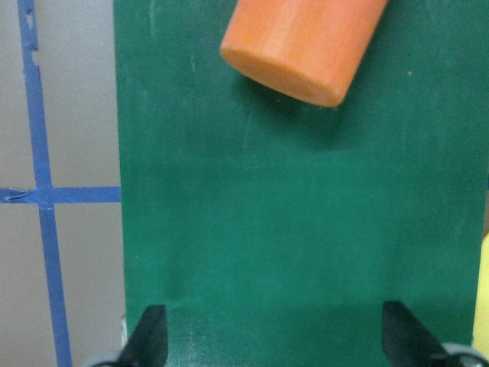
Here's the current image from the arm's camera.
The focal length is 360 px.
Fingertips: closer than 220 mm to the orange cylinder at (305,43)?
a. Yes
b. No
a.
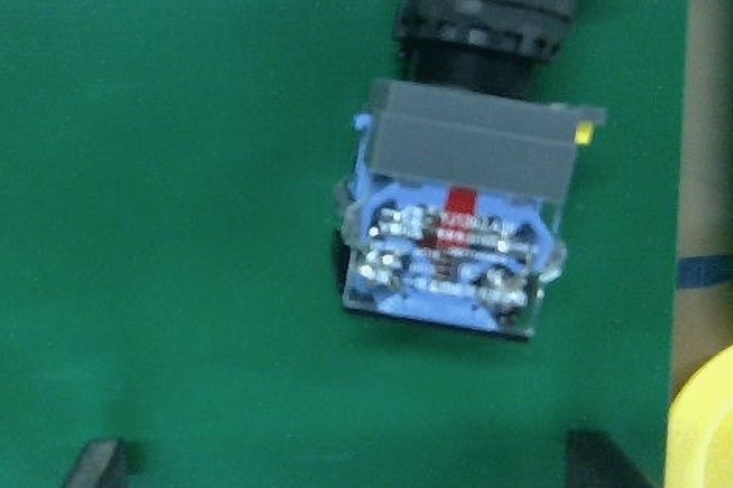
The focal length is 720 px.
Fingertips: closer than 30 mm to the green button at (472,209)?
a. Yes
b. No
b.
